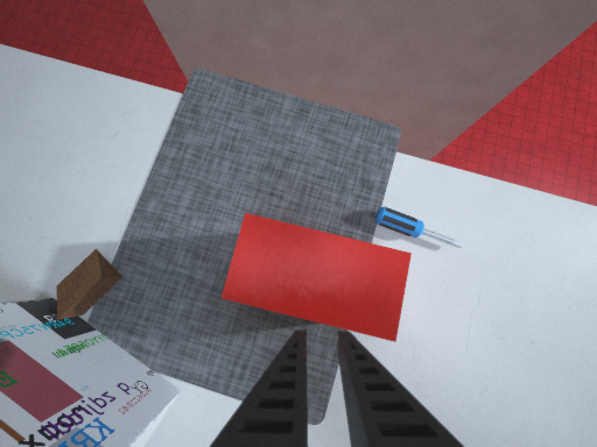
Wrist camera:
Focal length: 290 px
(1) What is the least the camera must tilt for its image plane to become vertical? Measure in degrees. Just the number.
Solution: 80
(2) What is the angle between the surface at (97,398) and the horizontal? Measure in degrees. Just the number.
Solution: 90
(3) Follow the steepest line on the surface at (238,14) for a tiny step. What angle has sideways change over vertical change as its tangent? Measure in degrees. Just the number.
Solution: 0
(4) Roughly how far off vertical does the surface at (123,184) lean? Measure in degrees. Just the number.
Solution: 90
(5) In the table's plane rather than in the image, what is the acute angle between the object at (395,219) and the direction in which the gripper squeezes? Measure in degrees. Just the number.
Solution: 20
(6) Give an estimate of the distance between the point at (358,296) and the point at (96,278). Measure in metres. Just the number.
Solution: 0.25
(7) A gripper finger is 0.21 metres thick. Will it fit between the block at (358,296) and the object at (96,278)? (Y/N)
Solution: N
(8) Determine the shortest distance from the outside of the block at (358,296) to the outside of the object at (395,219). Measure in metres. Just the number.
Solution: 0.04
